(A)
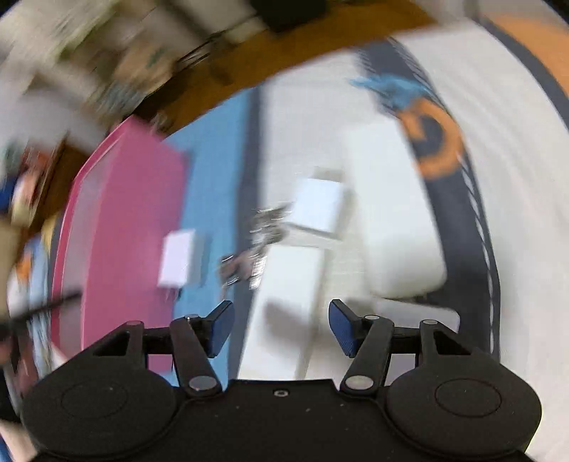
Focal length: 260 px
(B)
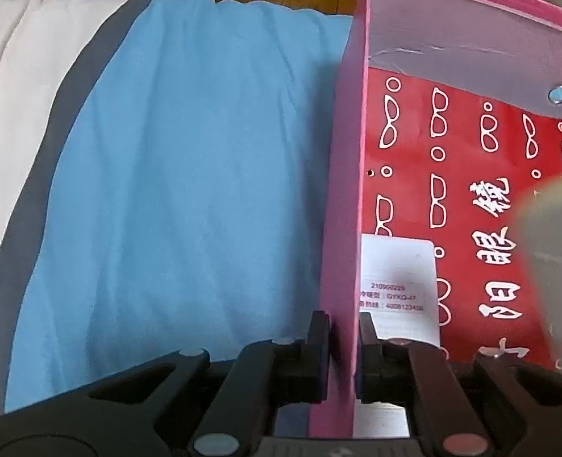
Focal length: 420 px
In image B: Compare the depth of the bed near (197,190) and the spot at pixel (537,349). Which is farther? The bed near (197,190).
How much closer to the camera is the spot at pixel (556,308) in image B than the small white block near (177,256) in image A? 13.7 centimetres.
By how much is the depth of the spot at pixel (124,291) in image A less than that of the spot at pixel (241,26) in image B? 8.3 centimetres.
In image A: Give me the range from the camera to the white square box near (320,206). 19.8 centimetres.
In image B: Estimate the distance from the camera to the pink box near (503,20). 21.6 centimetres.
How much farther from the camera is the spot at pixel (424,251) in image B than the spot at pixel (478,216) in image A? 7.5 centimetres.
